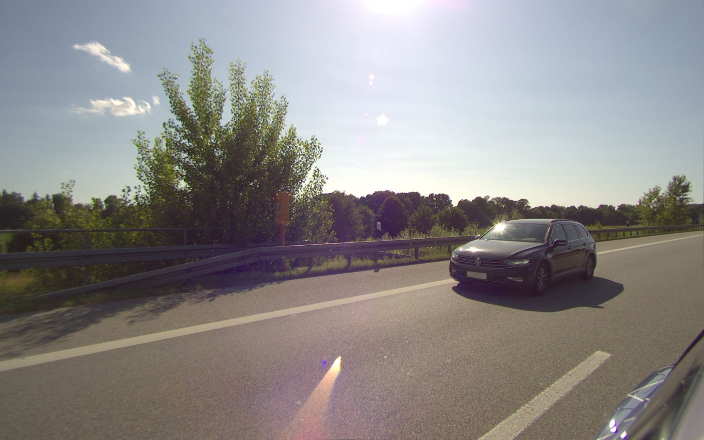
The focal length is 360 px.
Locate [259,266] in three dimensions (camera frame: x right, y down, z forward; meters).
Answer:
(-2.48, 1.39, 10.26)

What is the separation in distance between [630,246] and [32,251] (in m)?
23.6

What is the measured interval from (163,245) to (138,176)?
10.9 ft

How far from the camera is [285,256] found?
8889 millimetres

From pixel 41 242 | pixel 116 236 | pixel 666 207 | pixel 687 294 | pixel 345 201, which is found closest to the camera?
pixel 687 294

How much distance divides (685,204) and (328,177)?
67.3 metres

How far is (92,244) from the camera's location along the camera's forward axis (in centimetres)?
948

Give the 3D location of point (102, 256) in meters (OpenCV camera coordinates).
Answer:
(-5.26, 0.85, 7.82)

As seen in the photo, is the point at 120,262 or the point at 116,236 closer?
the point at 120,262

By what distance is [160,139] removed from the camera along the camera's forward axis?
11.3 metres

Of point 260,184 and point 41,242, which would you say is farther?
point 260,184

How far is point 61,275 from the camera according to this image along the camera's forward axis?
819cm

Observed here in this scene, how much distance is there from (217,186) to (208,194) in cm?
30

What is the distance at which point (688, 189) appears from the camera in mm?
55566

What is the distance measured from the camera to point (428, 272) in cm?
953

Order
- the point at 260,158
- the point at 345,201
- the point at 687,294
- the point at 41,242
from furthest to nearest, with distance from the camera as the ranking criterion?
the point at 345,201 → the point at 260,158 → the point at 41,242 → the point at 687,294

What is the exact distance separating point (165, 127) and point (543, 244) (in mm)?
10607

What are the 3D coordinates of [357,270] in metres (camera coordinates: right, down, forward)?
(0.27, 1.40, 9.61)

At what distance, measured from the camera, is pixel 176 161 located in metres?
10.6

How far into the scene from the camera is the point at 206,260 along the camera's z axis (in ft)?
25.2

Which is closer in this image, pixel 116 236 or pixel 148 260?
pixel 148 260

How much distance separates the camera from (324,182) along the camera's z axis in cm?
1277

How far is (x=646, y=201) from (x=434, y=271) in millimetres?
58886
